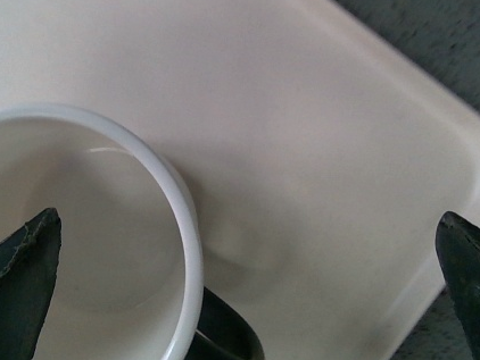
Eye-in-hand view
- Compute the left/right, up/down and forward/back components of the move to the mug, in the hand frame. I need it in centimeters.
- 4.9 cm left, 8.3 cm down, 8.1 cm forward
